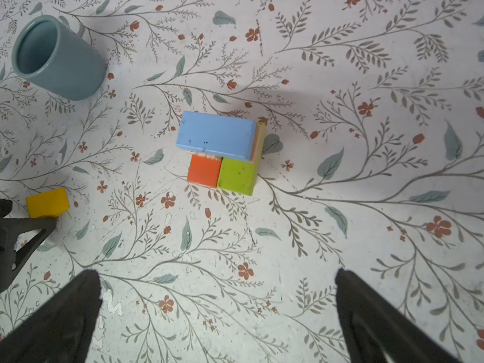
Operator: is the green block near column 237, row 176 over 2 cm off the gripper axis? Write 1 for yes and 0 for no.
Robot: 1
Operator: Taking the cup as the reference point, is the green block near column 237, row 176 to the right or to the left in the picture?
Robot: right
Operator: Which horizontal direction in the frame leads the blue block near column 215, row 136 to the cup?
Robot: left
Operator: Left or right: which way does the orange block near column 203, row 170 travel to reach the cup in this shot?
Robot: left
Operator: Is the blue block near column 215, row 136 located up or down from the cup, as seen in the picture?
Robot: down
